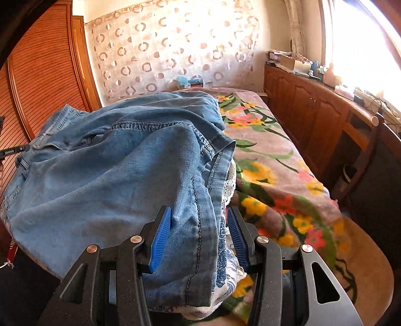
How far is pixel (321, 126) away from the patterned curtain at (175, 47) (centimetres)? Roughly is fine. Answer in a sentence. The vector from pixel (321, 126) to the patterned curtain at (175, 47) has a length of 192 cm.
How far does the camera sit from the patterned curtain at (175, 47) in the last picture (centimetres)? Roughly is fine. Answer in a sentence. From the lens, the patterned curtain at (175, 47) in the last picture is about 160 cm away.
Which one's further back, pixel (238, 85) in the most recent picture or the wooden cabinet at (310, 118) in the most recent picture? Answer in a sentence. Given pixel (238, 85) in the most recent picture and the wooden cabinet at (310, 118) in the most recent picture, the farther one from the lens is pixel (238, 85) in the most recent picture.
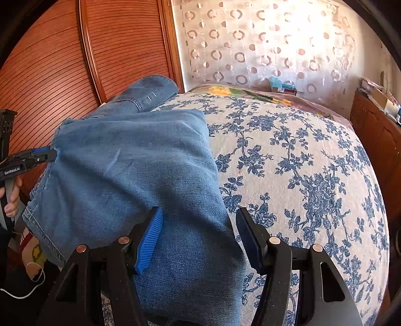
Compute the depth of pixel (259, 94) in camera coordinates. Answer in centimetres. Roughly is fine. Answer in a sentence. Pixel (259, 94) sits 122 cm from the camera.
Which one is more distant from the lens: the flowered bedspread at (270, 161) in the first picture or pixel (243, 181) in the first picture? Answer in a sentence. Of the flowered bedspread at (270, 161) in the first picture and pixel (243, 181) in the first picture, the more remote from the camera is the flowered bedspread at (270, 161) in the first picture.
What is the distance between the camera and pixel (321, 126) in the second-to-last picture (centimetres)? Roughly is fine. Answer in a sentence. The camera is separated from pixel (321, 126) in the second-to-last picture by 97 cm.
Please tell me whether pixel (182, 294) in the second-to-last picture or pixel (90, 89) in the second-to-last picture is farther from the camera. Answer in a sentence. Comparing pixel (182, 294) in the second-to-last picture with pixel (90, 89) in the second-to-last picture, the object at greater depth is pixel (90, 89) in the second-to-last picture.
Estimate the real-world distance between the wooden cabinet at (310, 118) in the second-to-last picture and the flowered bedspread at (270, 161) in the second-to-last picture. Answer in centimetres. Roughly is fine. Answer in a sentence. The estimated distance from the flowered bedspread at (270, 161) in the second-to-last picture to the wooden cabinet at (310, 118) in the second-to-last picture is 97 cm.
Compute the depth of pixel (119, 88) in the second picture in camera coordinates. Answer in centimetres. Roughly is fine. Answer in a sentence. The photo places pixel (119, 88) in the second picture at a depth of 81 cm.
